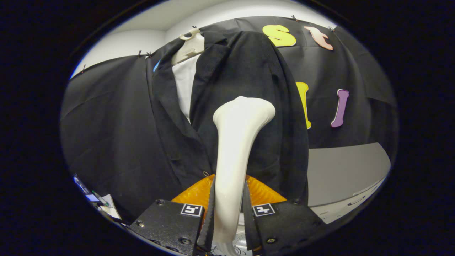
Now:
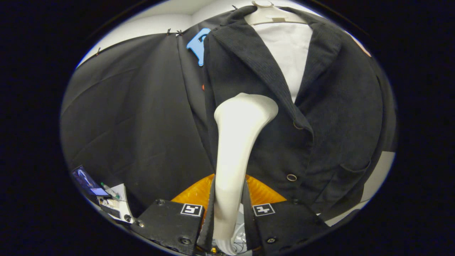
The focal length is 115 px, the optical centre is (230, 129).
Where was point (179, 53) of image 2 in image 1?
[147, 76]
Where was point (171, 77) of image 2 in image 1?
[140, 98]
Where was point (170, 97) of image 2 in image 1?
[139, 115]
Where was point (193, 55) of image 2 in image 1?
hidden
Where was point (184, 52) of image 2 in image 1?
[151, 75]
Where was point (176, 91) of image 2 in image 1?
[144, 111]
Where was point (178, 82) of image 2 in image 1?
[145, 103]
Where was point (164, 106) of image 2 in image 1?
[135, 123]
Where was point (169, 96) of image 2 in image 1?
[138, 115]
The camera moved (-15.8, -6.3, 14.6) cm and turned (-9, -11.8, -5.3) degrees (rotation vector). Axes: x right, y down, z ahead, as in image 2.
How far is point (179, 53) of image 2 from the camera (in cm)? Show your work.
Match in image 1: (147, 76)
Lens distortion: too large to triangulate
Depth by eye ≈ 57.3 cm
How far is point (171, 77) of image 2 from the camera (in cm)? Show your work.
Match in image 1: (140, 98)
Lens distortion: too large to triangulate
Depth by eye ≈ 58.7 cm
